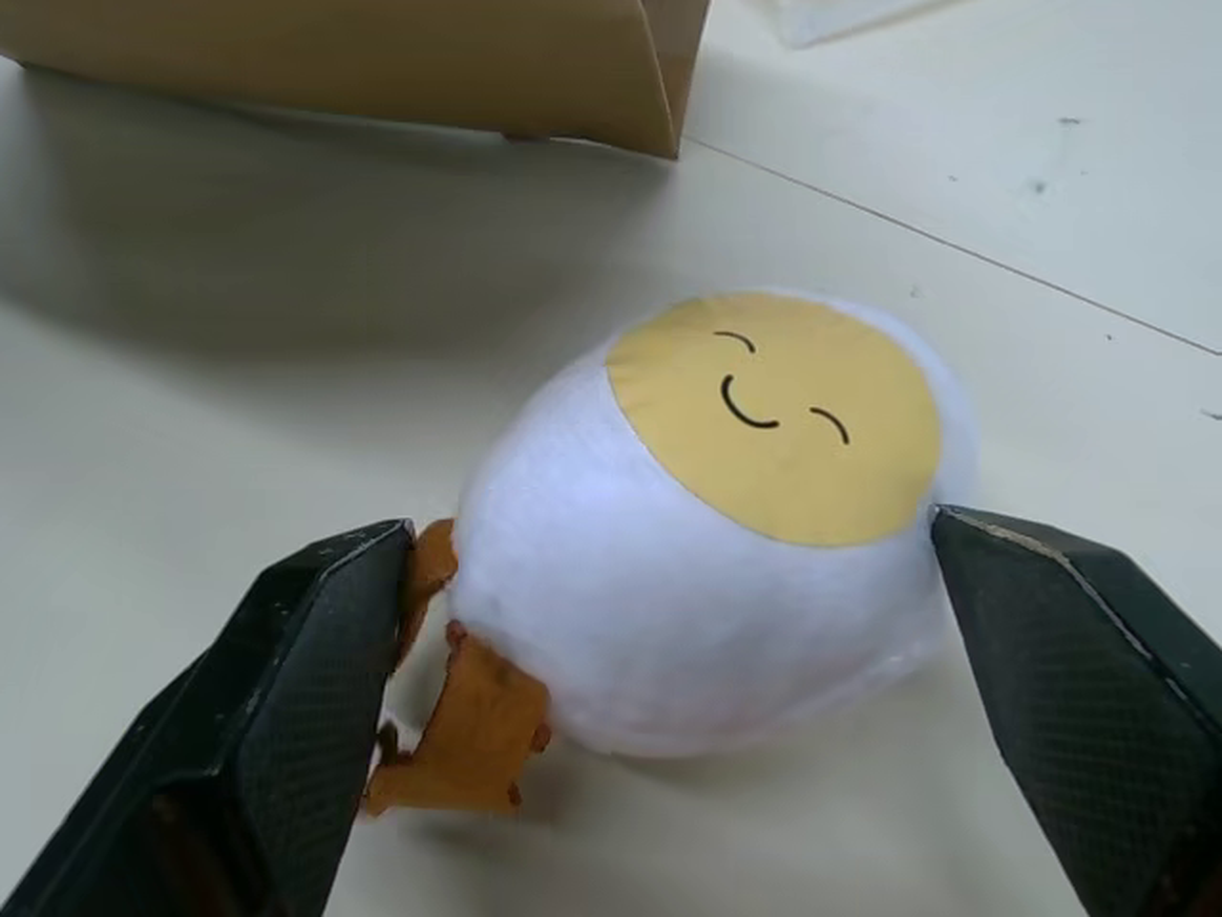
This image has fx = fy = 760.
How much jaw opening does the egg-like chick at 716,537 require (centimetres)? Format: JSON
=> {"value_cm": 6.0}
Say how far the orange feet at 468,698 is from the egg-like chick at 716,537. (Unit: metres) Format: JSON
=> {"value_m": 0.036}
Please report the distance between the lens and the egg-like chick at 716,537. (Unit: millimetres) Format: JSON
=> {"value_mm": 94}
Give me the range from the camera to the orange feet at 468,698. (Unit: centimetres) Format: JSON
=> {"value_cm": 9.1}
